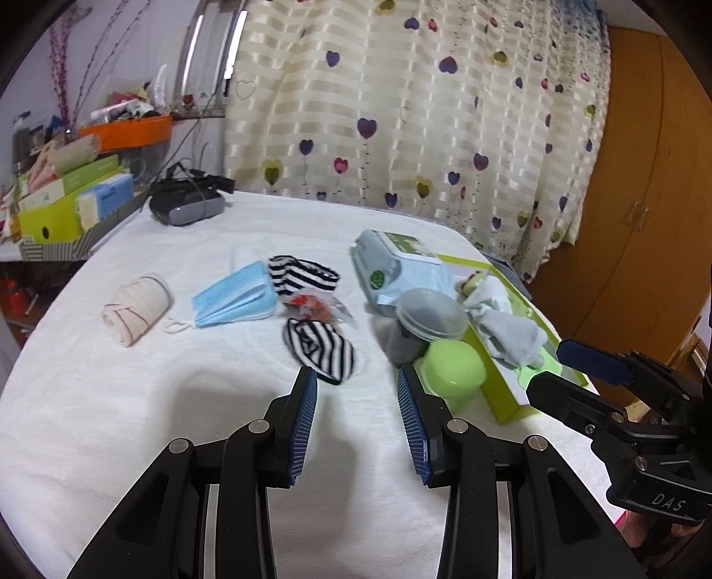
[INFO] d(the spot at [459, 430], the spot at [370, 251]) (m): 0.29
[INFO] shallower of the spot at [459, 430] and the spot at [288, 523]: spot at [459, 430]
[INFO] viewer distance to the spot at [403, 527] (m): 0.14
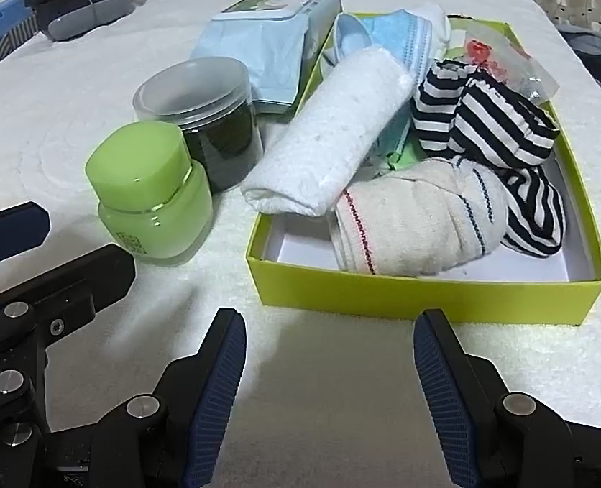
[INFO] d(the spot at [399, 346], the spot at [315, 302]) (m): 0.04
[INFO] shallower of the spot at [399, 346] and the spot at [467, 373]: spot at [467, 373]
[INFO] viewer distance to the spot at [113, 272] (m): 0.13
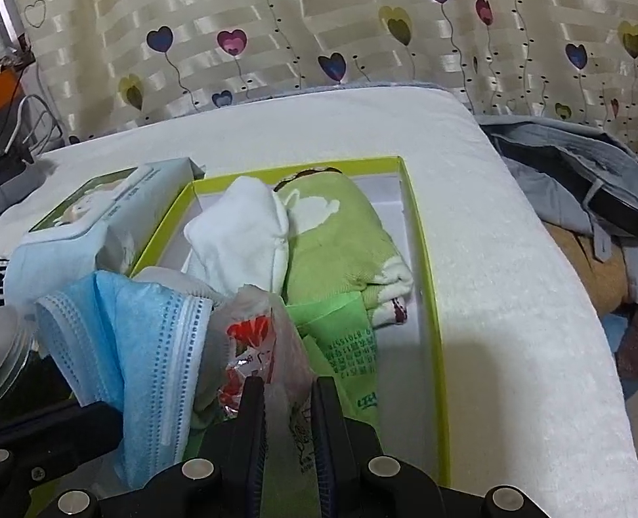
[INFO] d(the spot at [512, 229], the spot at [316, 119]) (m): 0.26
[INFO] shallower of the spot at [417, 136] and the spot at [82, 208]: spot at [82, 208]
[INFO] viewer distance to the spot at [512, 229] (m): 0.23
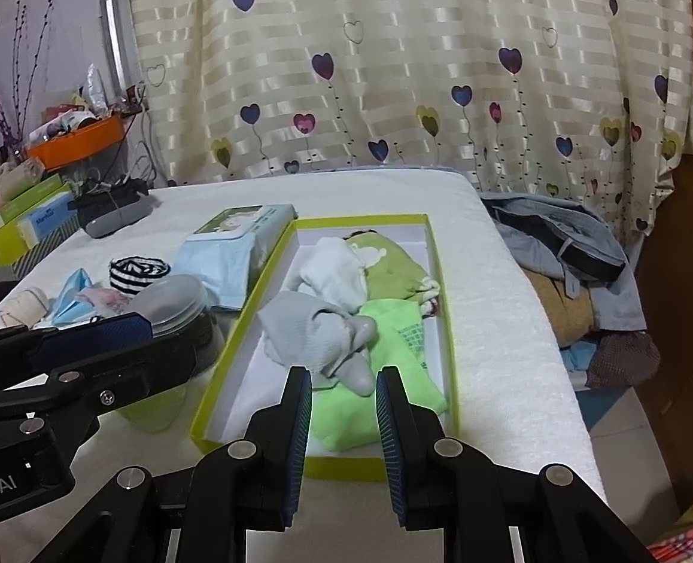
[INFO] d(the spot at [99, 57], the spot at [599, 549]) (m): 1.23
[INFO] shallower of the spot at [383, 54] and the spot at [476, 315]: spot at [476, 315]
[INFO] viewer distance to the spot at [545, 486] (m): 0.06
